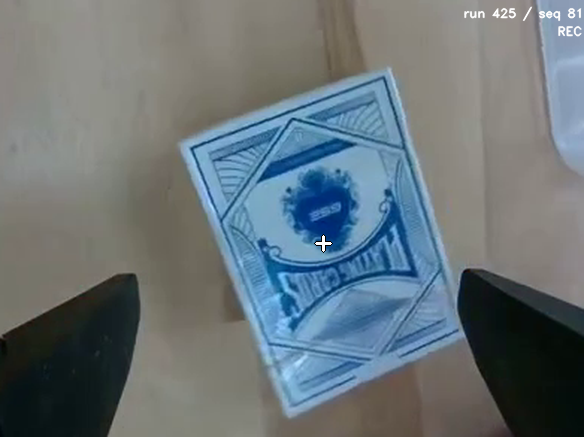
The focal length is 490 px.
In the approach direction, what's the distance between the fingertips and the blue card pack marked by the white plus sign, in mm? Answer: 39 mm
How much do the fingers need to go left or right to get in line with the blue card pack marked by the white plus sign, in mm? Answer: 7 mm right
